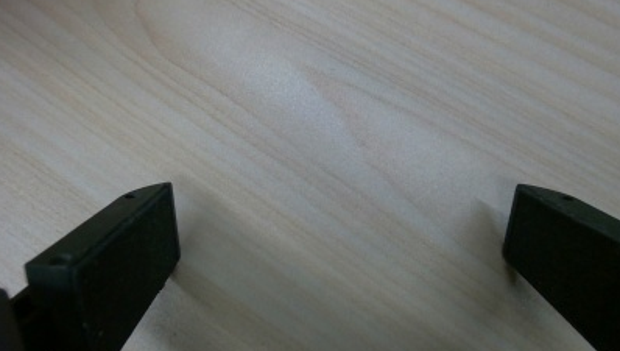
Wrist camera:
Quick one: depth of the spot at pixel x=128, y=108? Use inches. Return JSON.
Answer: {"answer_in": 4.1}
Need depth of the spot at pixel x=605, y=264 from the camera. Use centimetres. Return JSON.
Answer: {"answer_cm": 6.0}
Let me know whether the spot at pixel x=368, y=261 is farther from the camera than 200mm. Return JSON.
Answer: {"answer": false}
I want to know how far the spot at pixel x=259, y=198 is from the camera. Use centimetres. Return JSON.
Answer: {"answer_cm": 9.9}
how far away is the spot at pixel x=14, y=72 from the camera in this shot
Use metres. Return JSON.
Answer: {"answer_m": 0.108}
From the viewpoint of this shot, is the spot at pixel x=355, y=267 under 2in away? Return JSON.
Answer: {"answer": false}
